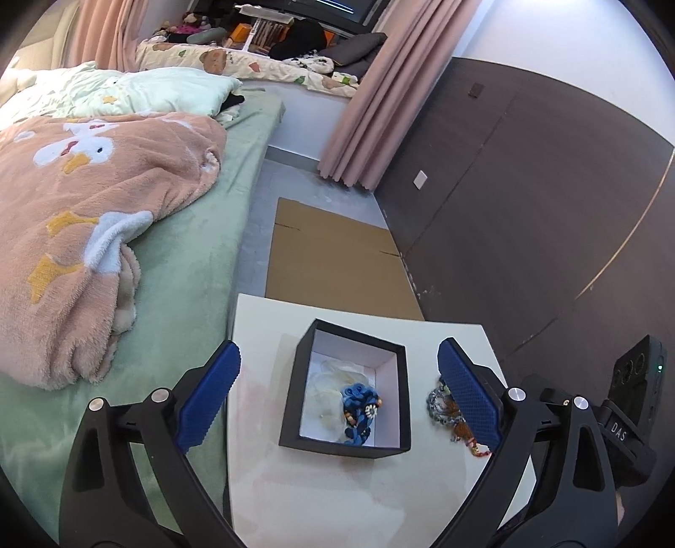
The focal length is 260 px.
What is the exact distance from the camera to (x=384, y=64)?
3.535ft

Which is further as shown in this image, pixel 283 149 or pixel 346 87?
pixel 283 149

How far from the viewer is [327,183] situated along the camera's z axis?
1.661 meters

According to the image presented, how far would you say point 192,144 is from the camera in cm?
37.8

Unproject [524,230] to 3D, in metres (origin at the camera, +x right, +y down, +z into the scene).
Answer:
(0.638, -0.139, 0.712)

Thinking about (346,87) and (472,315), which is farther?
(346,87)

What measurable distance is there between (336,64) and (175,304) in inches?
70.16

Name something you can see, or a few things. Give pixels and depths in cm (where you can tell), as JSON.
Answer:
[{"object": "white table", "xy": [317, 498]}, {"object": "pink blanket", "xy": [85, 202]}, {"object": "dark wall panel", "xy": [527, 211], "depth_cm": 70.4}, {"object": "black box", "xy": [295, 388], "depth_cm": 20.2}, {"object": "translucent pouch", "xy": [327, 386], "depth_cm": 25.3}, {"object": "green sheet", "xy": [190, 274], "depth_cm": 28.0}]

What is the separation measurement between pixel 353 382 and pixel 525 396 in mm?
221

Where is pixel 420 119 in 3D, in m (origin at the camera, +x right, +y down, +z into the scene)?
(0.537, -0.983, 1.411)

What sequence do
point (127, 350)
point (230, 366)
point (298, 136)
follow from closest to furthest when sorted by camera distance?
point (230, 366), point (127, 350), point (298, 136)

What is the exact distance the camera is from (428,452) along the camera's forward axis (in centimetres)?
23.8

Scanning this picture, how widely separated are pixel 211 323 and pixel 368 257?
1.053m

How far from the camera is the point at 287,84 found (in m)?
1.238

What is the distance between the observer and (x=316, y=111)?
1.392m

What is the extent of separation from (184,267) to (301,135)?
149.9 cm

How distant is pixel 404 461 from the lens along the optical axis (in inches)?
8.74

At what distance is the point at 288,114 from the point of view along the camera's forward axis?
1.380 meters
